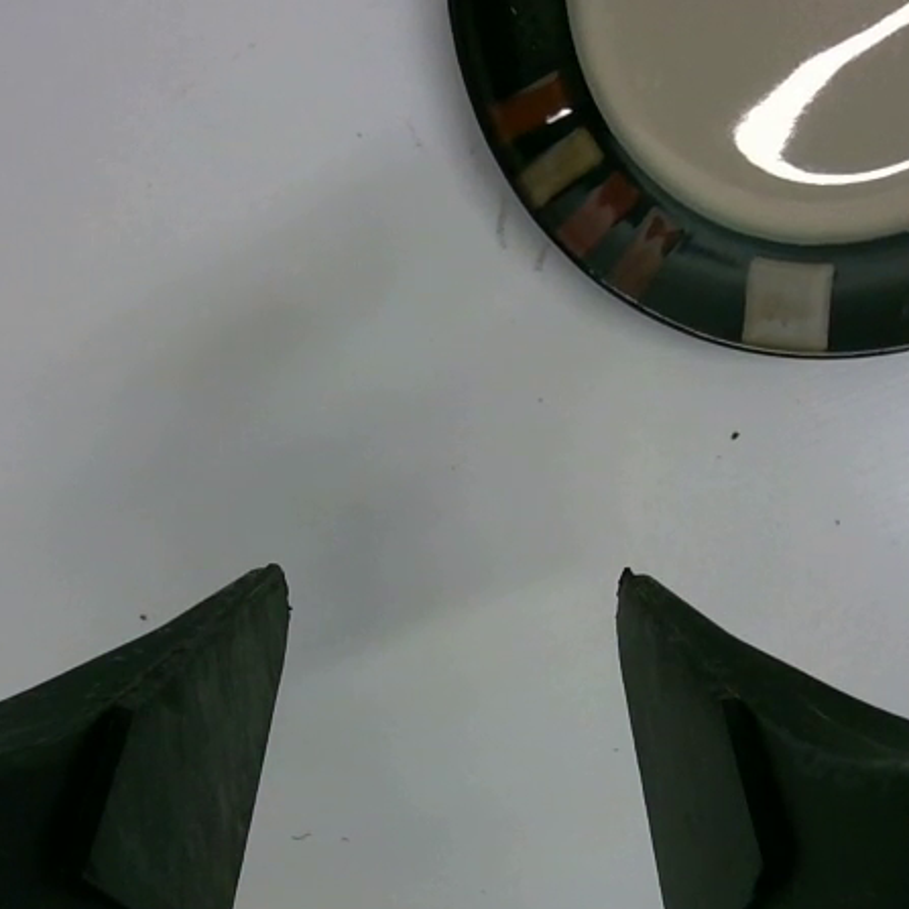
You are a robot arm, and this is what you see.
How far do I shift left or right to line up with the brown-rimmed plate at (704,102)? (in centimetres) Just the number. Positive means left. -7.2
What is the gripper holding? The gripper isn't holding anything; its jaws are open and empty.
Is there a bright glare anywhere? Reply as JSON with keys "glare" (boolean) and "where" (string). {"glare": true, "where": "on the plate at the top right"}
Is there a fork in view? No, there isn't.
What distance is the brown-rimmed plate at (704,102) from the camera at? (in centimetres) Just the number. 23.4
